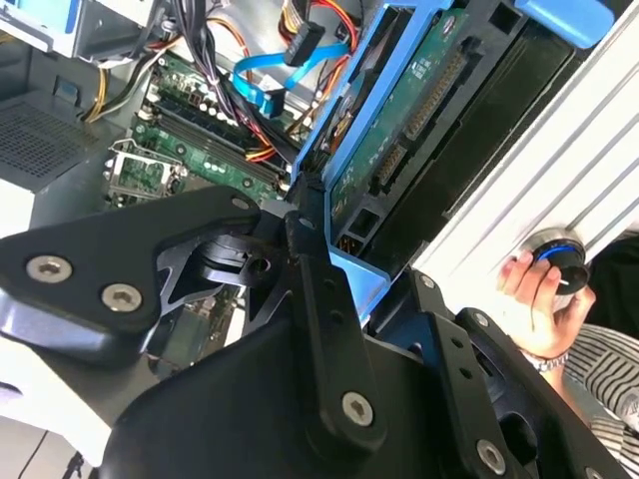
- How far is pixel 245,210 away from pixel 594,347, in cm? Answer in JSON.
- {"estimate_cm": 87.4}
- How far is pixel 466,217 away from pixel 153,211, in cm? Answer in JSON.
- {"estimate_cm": 42.6}
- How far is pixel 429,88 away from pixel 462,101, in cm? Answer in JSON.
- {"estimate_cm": 1.0}
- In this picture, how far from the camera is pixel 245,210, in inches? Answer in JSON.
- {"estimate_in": 4.3}
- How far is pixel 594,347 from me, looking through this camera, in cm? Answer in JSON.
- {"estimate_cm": 75.1}
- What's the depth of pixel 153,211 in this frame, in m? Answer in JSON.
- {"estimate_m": 0.090}
